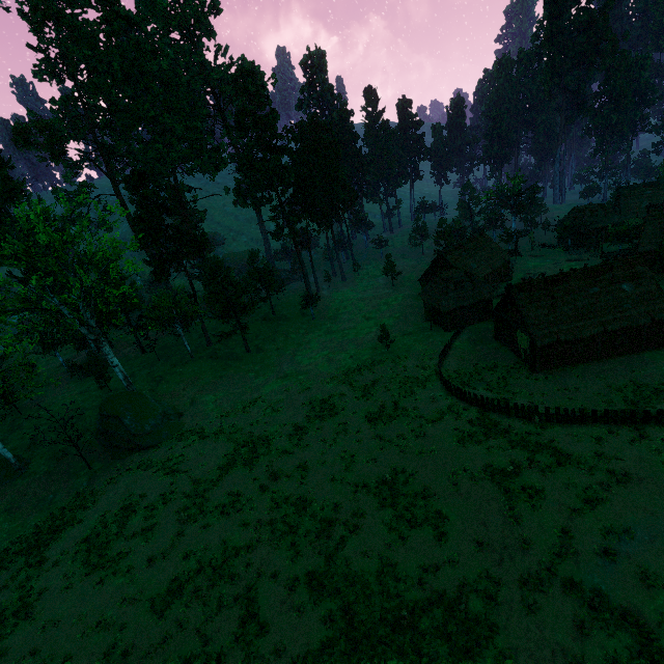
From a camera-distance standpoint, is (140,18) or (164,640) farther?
(140,18)

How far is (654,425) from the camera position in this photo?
1989cm

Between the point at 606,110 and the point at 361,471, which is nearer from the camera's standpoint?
the point at 361,471

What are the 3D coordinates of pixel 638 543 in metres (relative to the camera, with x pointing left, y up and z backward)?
(-13.99, -9.63, -15.15)

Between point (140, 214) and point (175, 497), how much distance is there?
32832 millimetres

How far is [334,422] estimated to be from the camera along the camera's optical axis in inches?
1206

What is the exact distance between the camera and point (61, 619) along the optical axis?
18812 mm

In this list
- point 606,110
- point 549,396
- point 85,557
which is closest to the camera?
point 85,557

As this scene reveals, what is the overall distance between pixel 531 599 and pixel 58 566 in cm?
2842

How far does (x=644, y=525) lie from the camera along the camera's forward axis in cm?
1568

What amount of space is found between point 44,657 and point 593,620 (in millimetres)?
26377

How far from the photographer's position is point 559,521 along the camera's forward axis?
16.7 m

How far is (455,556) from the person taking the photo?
1734 cm

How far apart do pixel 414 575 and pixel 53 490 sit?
3273 centimetres

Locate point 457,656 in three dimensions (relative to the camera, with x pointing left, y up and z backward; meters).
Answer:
(-5.20, -13.50, -13.82)

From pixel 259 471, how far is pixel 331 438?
252 inches

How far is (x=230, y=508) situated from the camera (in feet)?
77.4

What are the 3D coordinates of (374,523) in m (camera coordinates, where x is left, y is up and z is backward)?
(-2.56, -11.66, -20.22)

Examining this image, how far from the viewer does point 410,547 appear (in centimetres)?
1841

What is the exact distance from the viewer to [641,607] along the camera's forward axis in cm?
1352

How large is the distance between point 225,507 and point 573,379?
31.1m

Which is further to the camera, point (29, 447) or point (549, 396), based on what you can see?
point (29, 447)

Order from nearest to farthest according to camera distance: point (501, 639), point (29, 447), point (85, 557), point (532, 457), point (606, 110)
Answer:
1. point (501, 639)
2. point (532, 457)
3. point (85, 557)
4. point (29, 447)
5. point (606, 110)
